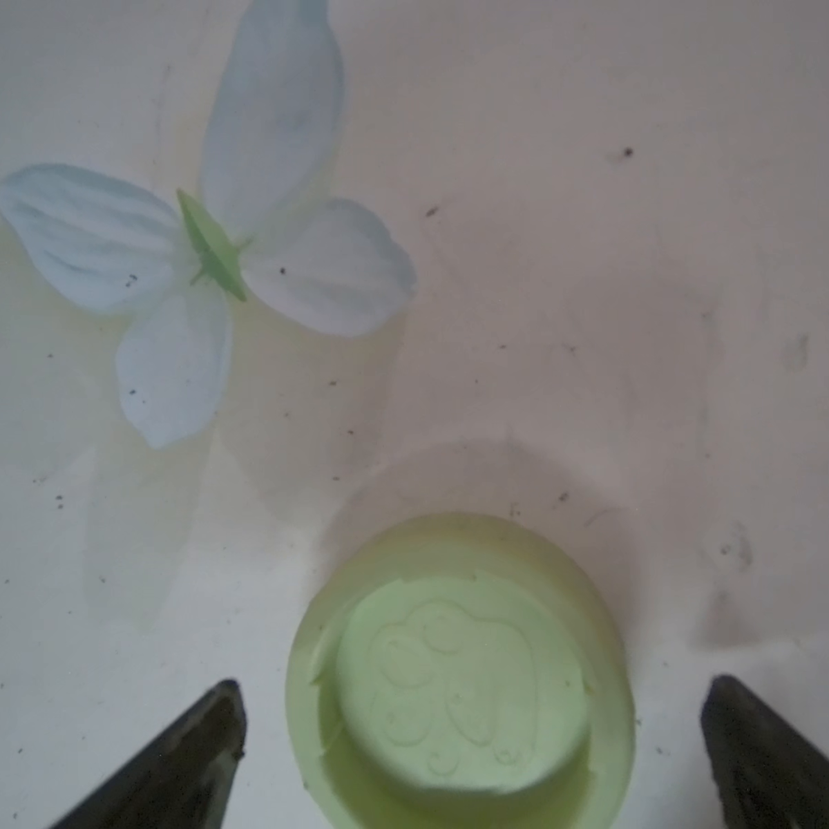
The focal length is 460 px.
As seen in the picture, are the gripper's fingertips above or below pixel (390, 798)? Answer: above
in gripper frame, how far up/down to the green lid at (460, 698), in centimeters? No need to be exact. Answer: 2 cm down
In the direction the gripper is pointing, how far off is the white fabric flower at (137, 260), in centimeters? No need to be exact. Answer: about 7 cm
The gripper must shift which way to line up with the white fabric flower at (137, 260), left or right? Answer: left
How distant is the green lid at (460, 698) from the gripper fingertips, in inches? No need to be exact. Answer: about 1 in
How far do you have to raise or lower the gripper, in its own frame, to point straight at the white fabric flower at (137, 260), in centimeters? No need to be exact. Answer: 7 cm up
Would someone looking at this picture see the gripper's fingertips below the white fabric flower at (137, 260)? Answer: yes
